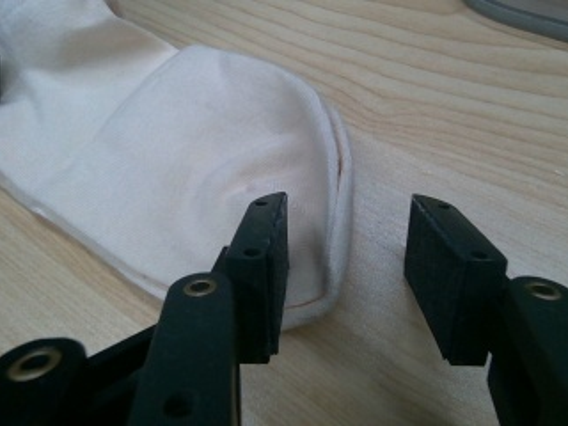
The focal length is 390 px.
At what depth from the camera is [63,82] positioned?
0.148m

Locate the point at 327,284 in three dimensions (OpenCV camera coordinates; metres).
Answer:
(0.011, 0.018, 0.098)

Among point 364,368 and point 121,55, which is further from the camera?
point 121,55

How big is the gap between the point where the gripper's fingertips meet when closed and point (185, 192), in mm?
48

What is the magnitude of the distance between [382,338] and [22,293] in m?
0.110

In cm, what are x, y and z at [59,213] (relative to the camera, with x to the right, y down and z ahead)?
(-6.6, 0.0, 12.0)

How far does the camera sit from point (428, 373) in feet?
0.306

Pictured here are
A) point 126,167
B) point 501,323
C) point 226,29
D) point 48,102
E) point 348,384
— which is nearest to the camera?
point 501,323

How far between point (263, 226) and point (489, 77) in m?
0.111

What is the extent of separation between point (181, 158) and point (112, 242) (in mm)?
30

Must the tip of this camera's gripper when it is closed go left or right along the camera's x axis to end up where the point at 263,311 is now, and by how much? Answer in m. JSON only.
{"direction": "left", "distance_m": 0.022}

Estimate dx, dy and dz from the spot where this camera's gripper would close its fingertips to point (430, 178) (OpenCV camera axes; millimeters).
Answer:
(28, -17, 8)

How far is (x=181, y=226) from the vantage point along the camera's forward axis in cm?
10.7

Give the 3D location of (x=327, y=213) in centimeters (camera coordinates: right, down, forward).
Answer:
(1.1, 0.0, 9.9)

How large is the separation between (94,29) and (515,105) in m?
0.150

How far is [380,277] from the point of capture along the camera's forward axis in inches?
4.21

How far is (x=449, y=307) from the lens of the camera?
0.228 feet

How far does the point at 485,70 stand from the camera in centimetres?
13.7

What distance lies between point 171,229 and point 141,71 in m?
0.076

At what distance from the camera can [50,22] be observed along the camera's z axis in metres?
0.145

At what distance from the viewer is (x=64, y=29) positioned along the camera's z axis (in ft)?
0.468

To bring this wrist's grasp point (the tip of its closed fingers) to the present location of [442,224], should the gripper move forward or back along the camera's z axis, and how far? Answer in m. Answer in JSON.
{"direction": "back", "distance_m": 0.033}

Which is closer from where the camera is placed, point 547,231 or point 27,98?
point 547,231

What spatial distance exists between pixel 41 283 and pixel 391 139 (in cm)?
12.2

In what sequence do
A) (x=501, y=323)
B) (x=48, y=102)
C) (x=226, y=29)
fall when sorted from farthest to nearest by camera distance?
(x=226, y=29) > (x=48, y=102) > (x=501, y=323)

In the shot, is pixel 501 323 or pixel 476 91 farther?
pixel 476 91

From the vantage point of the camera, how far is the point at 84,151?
129 millimetres
